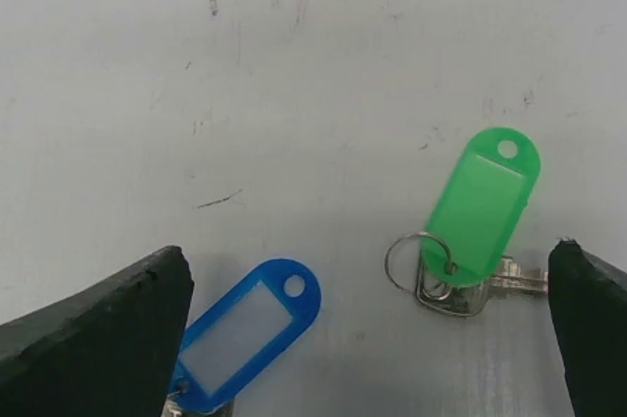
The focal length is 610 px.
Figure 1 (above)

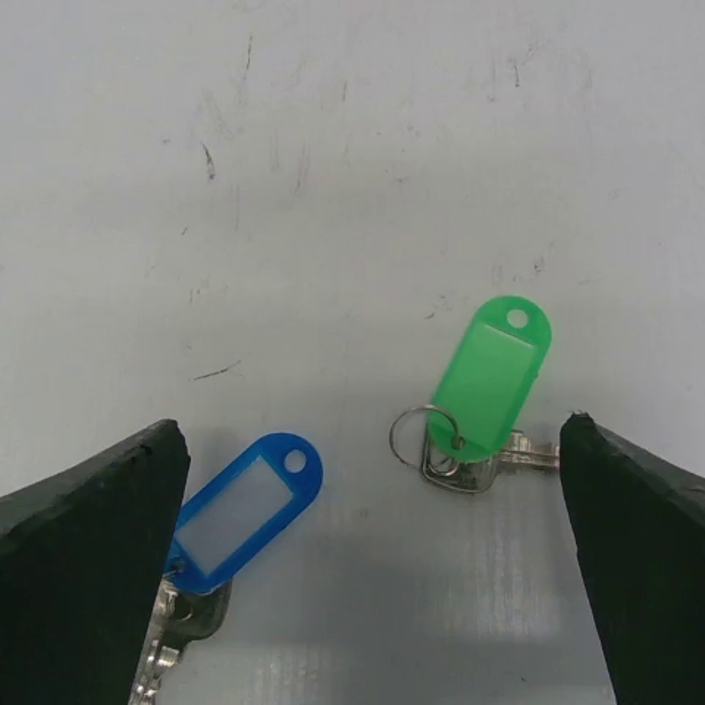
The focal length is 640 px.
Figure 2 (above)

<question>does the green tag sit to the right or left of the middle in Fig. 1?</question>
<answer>Right.</answer>
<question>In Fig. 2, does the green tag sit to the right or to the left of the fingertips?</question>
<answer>Right.</answer>
